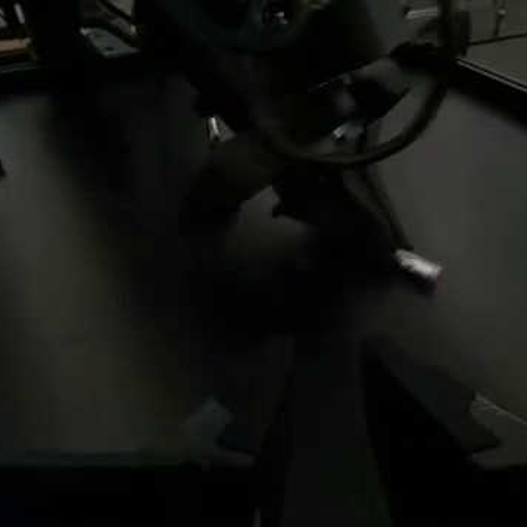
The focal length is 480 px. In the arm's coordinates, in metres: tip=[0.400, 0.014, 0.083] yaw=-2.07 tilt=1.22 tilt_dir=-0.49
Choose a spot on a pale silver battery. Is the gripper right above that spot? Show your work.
Pale silver battery: pixel (414, 264)
Going straight down, the gripper lands at: (310, 520)
Offset right in the picture ≈ 0.067 m
Offset up in the picture ≈ 0.142 m
Picture right, in the arm's axes = (cos(yaw), sin(yaw)) = (cos(-2.07), sin(-2.07)) = (-0.479, -0.878)
Picture up, in the arm's axes = (-sin(yaw), cos(yaw)) = (0.878, -0.479)
Move = offset right × picture right + offset up × picture up = 0.067 × (-0.479, -0.878) + 0.142 × (0.878, -0.479) = (0.093, -0.127) m
Goal = tip + move = (0.400, 0.014) + (0.093, -0.127) = (0.493, -0.113) m
Distance to move = √(0.093² + (-0.127)²) = 0.157 m
Lined up (within 0.02 m)? 0.157 ≥ 0.02, so no
